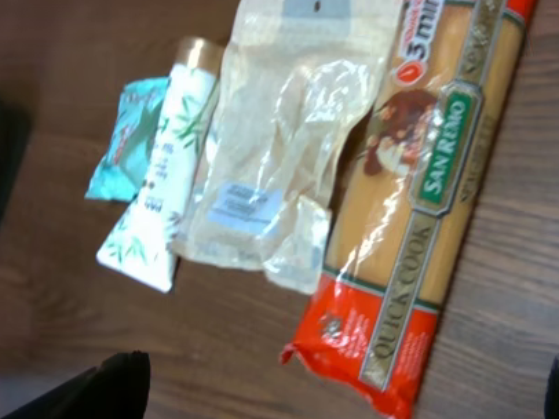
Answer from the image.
**Question:** Is the long packet at pixel (368, 325) less than 5 inches from where the fingers end? Yes or no?
**Answer:** No

**Question:** My fingers vs the teal packet at pixel (120, 172): how far apart, left to right?
**Answer:** 7.9 inches to the left

**Question:** Going 20 inches along the direction the fingers point: short of the teal packet at pixel (120, 172) still? Yes or no?
**Answer:** No

